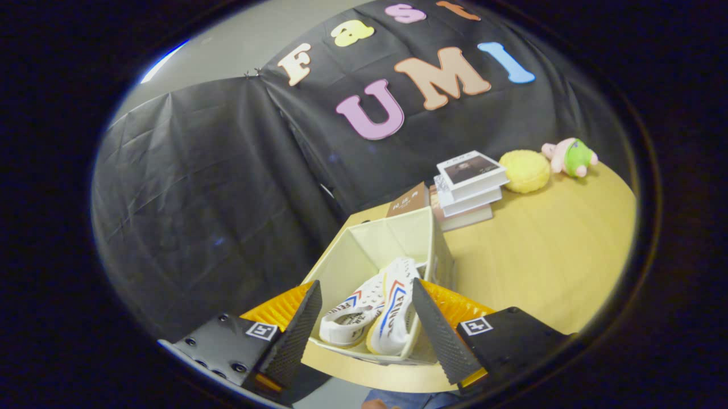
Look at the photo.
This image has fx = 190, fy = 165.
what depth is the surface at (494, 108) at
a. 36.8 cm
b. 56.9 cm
b. 56.9 cm

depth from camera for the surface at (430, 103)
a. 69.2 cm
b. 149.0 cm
a. 69.2 cm

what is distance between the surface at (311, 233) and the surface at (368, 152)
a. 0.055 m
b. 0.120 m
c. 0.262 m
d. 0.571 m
d. 0.571 m

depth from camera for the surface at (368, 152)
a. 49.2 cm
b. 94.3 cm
b. 94.3 cm

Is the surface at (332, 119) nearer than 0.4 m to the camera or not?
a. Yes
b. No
b. No

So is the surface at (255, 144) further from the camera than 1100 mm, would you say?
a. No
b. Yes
a. No

